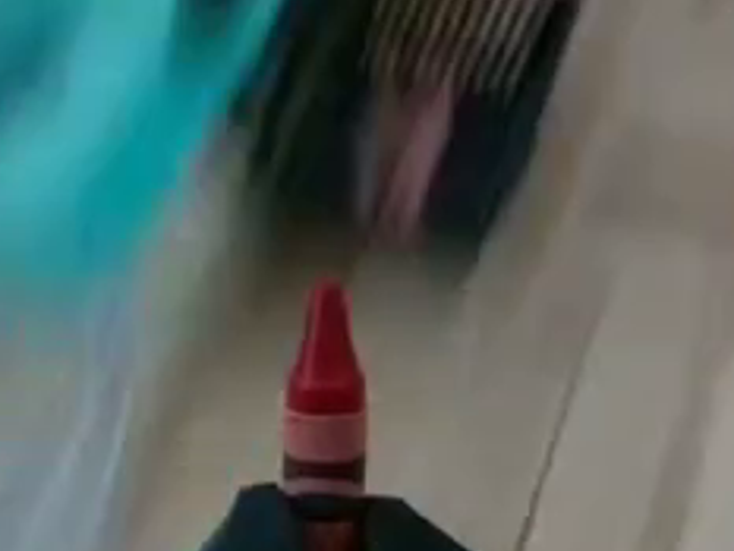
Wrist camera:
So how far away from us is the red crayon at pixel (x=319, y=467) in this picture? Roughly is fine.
4 inches
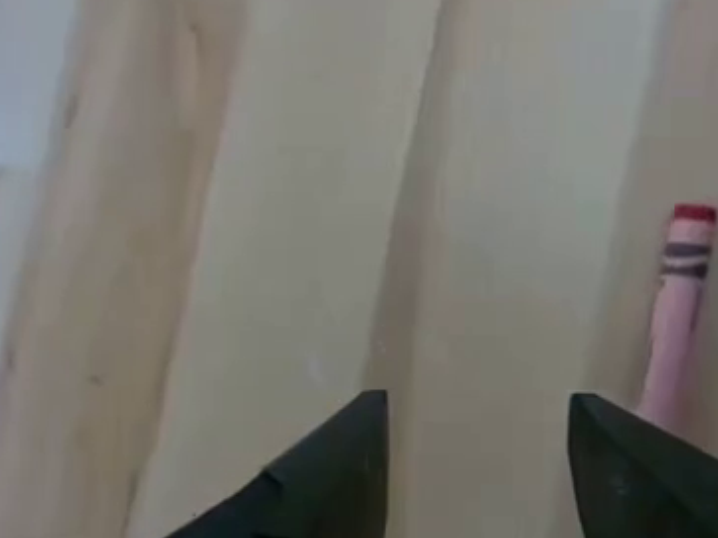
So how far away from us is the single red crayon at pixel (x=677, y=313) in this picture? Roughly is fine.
5 inches
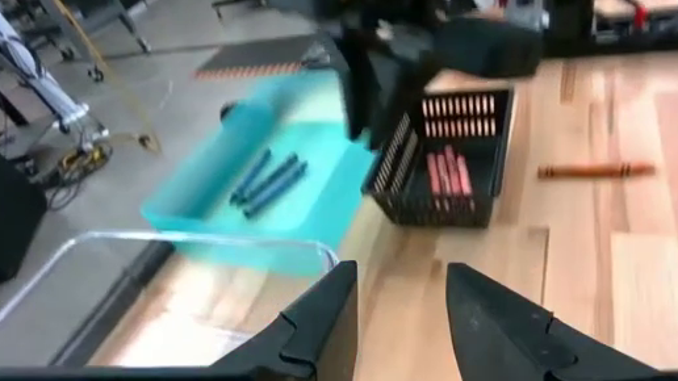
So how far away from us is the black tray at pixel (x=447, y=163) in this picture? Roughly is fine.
16 inches
